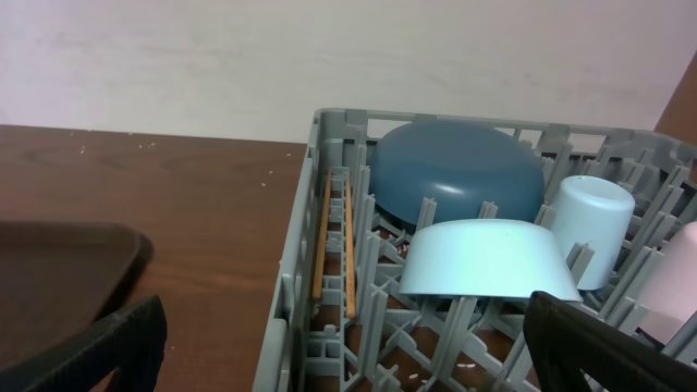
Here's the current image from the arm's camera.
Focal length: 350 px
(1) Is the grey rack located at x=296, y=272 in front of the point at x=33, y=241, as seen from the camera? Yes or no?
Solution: yes
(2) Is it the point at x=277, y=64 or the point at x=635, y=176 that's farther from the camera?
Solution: the point at x=277, y=64
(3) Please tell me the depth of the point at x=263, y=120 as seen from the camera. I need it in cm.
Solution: 58.3 cm
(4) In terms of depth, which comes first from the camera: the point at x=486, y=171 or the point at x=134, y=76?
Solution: the point at x=486, y=171
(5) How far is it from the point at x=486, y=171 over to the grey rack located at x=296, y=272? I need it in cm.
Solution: 21.7 cm
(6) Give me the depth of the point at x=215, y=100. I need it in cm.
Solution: 56.7 cm
